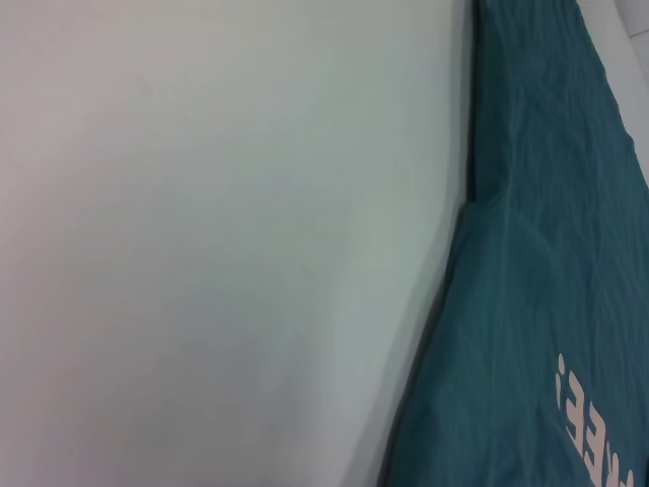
> Now determine: the point at column 62, row 386 or the point at column 192, row 412, which is farther from the camera?
the point at column 192, row 412
> how far away is the point at column 136, row 145 from the camera in this shot
Give it in mm. A rough figure will do.
155 millimeters
> How much larger is the depth of the point at column 578, row 254 than that of the point at column 121, row 460, in mm? A rough figure will do.
344 millimeters
> Estimate depth: the point at column 530, row 412. Give it in mm. A rough figure will do.
329 millimeters
> The point at column 530, row 412 from the point at column 62, row 386, distance, in mm? A rough figure will do.
267 millimeters
> What's the z-distance of the point at column 519, row 427 from the camera, in mm? A rough figure will do.
312 millimeters
